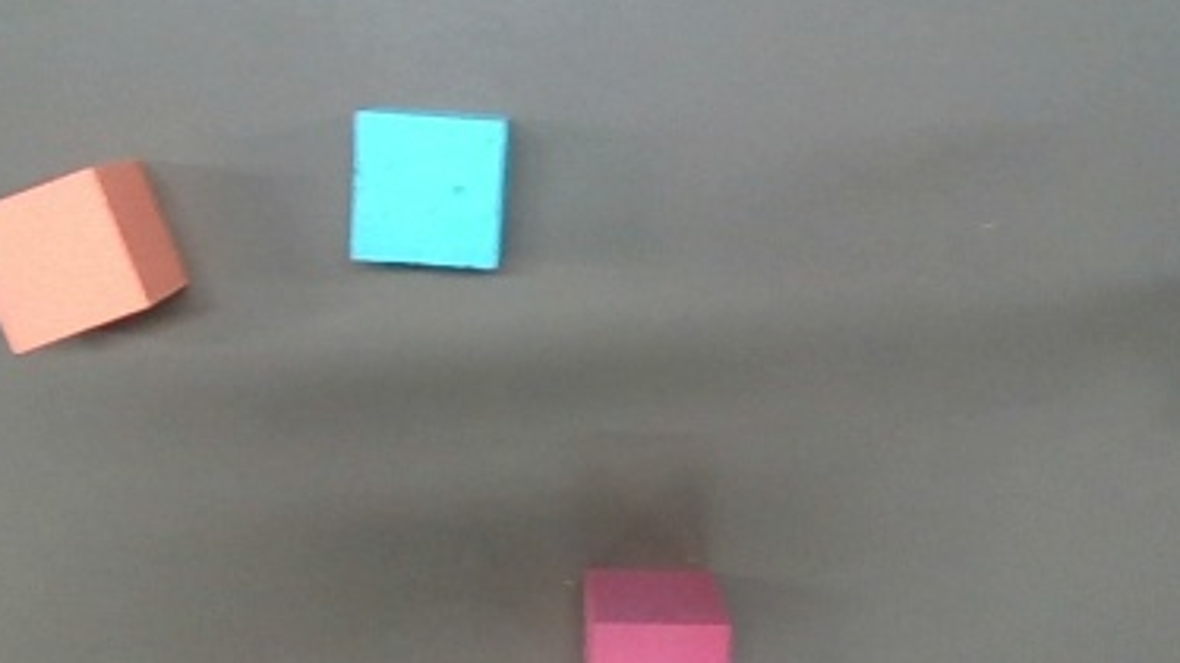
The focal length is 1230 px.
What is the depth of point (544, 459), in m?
0.566
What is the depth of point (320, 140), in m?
0.538
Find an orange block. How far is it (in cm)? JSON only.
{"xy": [74, 254], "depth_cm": 48.3}
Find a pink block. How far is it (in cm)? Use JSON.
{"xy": [654, 626], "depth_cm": 51.8}
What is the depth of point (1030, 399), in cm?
56.2
